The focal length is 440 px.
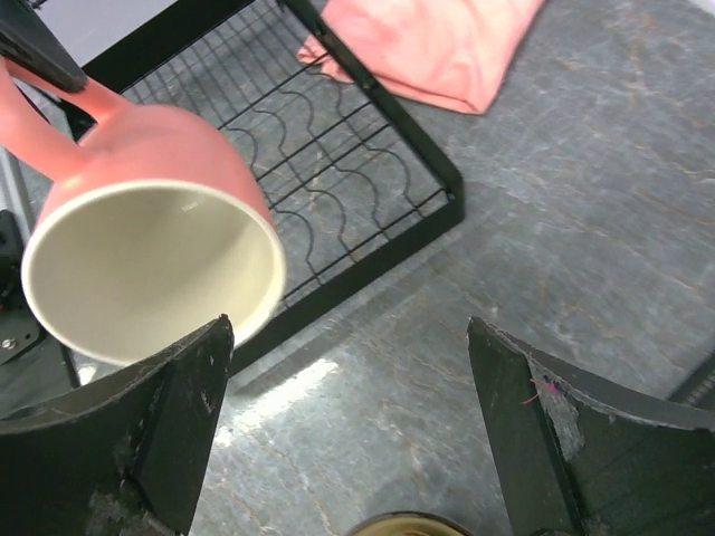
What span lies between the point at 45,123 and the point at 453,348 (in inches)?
12.14

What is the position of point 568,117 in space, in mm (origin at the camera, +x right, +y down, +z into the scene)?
(197, -140, 402)

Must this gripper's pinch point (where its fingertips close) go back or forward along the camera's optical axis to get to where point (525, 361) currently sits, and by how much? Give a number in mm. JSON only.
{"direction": "back", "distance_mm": 47}

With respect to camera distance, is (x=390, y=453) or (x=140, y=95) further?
(x=140, y=95)

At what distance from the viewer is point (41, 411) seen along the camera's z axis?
0.247 ft

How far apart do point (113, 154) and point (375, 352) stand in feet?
0.91

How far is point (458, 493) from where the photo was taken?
0.32 meters

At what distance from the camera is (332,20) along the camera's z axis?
1.618ft

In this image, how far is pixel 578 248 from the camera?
36.0 cm

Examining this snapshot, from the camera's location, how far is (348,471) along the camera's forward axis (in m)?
0.35

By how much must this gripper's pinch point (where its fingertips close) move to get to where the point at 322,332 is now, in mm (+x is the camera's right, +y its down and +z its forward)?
(-28, 36, 243)

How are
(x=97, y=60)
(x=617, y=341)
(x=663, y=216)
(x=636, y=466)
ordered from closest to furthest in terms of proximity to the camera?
(x=636, y=466)
(x=617, y=341)
(x=663, y=216)
(x=97, y=60)

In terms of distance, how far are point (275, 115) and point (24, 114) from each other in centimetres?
37.5

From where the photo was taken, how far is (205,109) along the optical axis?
1.648 feet

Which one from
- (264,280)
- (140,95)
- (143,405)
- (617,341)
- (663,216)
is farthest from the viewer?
(140,95)

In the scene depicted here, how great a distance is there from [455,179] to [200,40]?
15.83 inches

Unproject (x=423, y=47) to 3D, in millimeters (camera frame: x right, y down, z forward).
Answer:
(70, -228, 447)

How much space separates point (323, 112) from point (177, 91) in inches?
8.07

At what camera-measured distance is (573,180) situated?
381mm

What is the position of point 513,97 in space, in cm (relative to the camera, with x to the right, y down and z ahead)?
(15.4, -16.7, 42.3)

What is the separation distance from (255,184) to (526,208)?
289mm

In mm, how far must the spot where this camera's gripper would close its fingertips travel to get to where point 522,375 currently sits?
62

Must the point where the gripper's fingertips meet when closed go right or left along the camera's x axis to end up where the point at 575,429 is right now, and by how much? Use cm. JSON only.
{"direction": "right", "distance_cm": 4.2}

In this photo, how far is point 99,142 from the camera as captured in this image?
14.0cm

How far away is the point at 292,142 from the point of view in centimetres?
45.7

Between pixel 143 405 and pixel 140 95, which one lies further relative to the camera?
pixel 140 95

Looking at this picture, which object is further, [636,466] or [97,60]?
[97,60]
